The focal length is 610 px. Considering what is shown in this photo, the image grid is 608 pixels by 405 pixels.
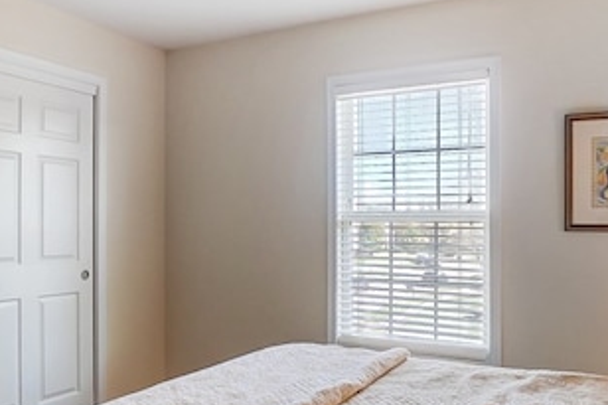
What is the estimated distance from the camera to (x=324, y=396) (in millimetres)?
1740

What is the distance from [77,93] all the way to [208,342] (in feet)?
5.73

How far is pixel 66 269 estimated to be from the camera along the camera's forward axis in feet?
11.6

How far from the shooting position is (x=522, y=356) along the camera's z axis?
315 centimetres

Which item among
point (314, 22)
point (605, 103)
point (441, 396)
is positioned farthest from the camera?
point (314, 22)

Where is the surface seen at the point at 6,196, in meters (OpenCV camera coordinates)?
(-1.59, -0.02, 3.22)

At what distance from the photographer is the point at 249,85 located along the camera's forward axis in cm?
398

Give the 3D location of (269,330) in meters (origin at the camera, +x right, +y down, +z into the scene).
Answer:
(-0.22, 0.82, 3.77)

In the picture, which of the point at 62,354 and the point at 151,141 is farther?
the point at 151,141

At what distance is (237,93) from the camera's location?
4.02 meters

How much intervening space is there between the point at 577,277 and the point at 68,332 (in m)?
2.83

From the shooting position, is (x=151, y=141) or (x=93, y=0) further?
(x=151, y=141)

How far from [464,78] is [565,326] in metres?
1.39

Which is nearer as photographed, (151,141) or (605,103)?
(605,103)

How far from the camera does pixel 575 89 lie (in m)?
3.15

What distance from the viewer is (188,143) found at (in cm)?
419

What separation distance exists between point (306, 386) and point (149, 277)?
2.46 meters

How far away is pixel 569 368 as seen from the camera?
120 inches

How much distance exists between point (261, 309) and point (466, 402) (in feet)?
7.06

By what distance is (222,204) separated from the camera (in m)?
4.01

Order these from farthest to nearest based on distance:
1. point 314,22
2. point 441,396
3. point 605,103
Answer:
point 314,22 → point 605,103 → point 441,396

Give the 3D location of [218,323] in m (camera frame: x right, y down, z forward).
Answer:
(-0.57, 0.81, 3.96)

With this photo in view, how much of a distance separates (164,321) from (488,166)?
235 cm
